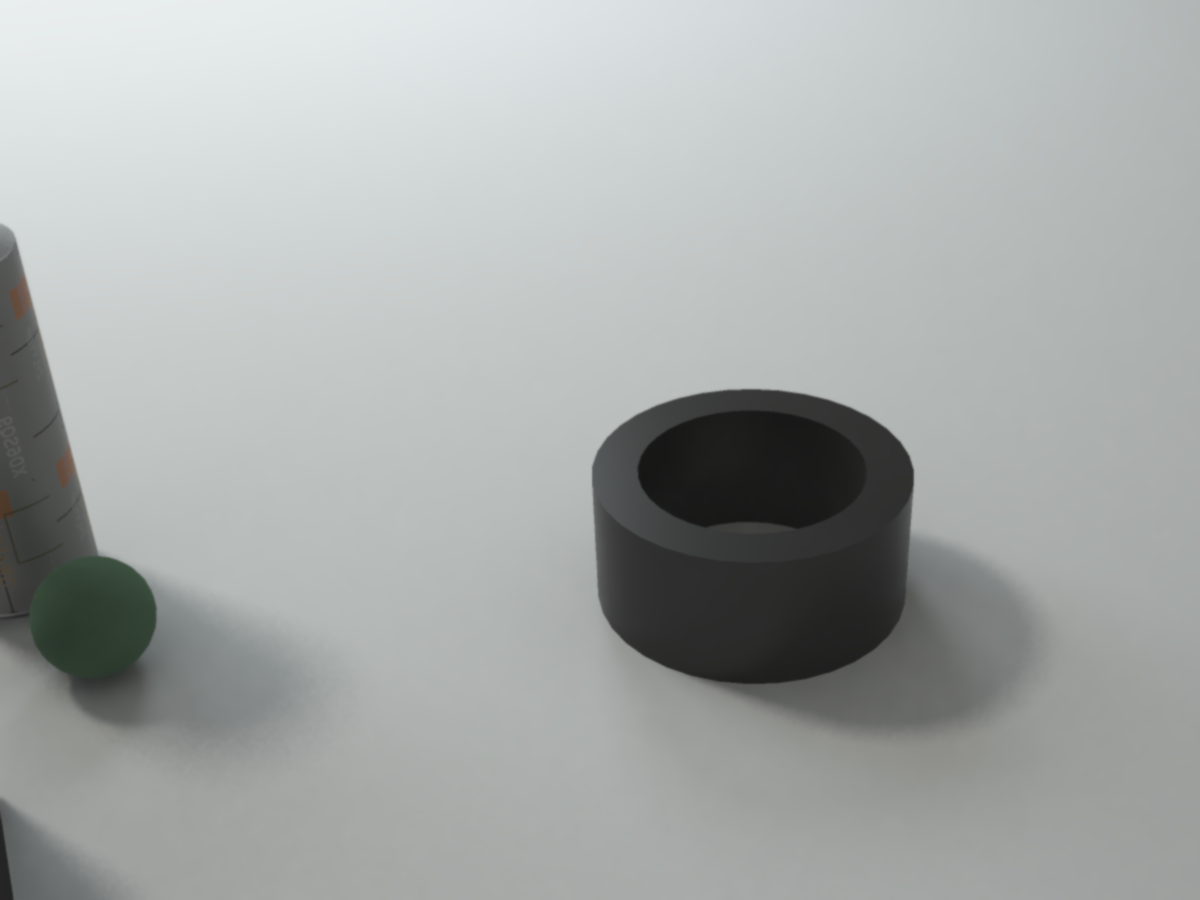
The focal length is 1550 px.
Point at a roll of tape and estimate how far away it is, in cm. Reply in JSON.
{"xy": [761, 579], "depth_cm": 47.6}
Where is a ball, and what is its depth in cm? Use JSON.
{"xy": [93, 616], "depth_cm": 49.1}
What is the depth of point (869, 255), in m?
0.766
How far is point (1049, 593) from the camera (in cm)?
53.1
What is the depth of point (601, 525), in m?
0.509
